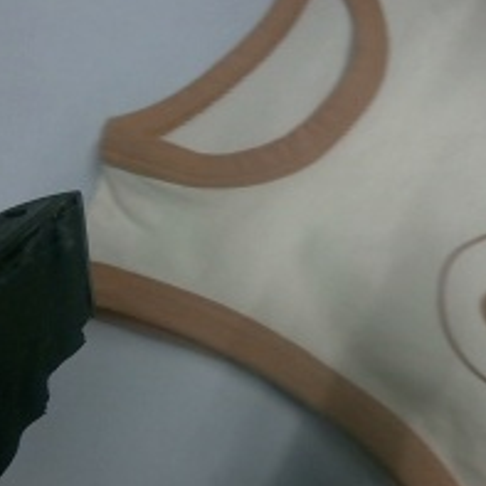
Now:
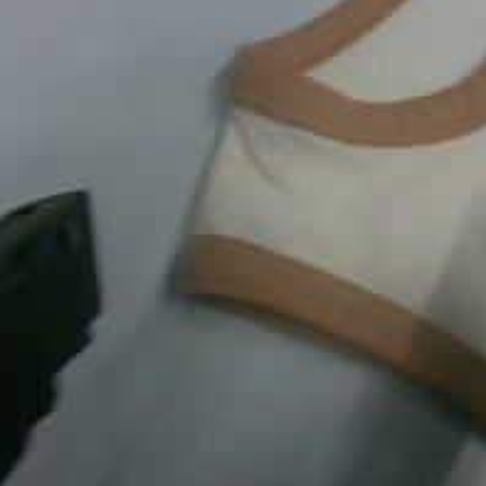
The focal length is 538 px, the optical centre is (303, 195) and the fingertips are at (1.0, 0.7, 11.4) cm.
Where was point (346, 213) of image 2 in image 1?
[190, 240]
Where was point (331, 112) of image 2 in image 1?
[180, 164]
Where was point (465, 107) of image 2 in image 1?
[289, 153]
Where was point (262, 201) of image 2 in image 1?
[124, 234]
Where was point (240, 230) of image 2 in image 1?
[105, 257]
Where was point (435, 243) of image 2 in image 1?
[260, 258]
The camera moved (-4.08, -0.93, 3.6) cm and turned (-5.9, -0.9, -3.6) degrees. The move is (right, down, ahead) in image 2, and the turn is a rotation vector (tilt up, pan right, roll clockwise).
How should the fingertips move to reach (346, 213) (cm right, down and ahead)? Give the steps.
Match in image 1: (190, 240)
Lens distortion: small
With the camera's turn undone = (190, 240) rotated by (5.9, 0.9, 3.6) degrees = (198, 178)
Shift in x = 198 − 346 = -148 px
Pixels from centre = 198 − 303 = -105 px
Depth = (focal length × move right − pixels from centre × move ahead) / shift = (538 × (-4.08) − (-105) × 3.6) / (-148) = (-2195.04 − (-378)) / (-148) = -1817.04 / (-148) = 12.3 cm
Right of the camera = (x − centre x) × depth / focal length = (346 − 303) × 12.3 / 538 = 1.0 cm
Down from the camera = (y − centre y) × depth / focal length = (213 − 195) × 12.3 / 538 = 0.4 cm
From the fingertips = (right, down, depth) − fingertips = (1.0, 0.4, 12.3) − (1.0, 0.7, 11.4) = (0.0, -0.3, 0.9) cm
Would the fingertips close on that exact spot? maybe
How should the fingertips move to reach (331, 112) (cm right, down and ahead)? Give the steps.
Match in image 1: (180, 164)
Lens distortion: small
With the camera's turn undone = (180, 164) rotated by (5.9, 0.9, 3.6) degrees = (191, 101)
Shift in x = 191 − 331 = -140 px
Pixels from centre = 191 − 303 = -112 px
Depth = (focal length × move right − pixels from centre × move ahead) / shift = (538 × (-4.08) − (-112) × 3.6) / (-140) = (-2195.04 − (-403.2)) / (-140) = -1791.84 / (-140) = 12.8 cm
Right of the camera = (x − centre x) × depth / focal length = (331 − 303) × 12.8 / 538 = 0.7 cm
Down from the camera = (y − centre y) × depth / focal length = (112 − 195) × 12.8 / 538 = -2.0 cm
From the fingertips = (right, down, depth) − fingertips = (0.7, -2.0, 12.8) − (1.0, 0.7, 11.4) = (-0.3, -2.7, 1.4) cm
Would the fingertips close on that exact spot? no
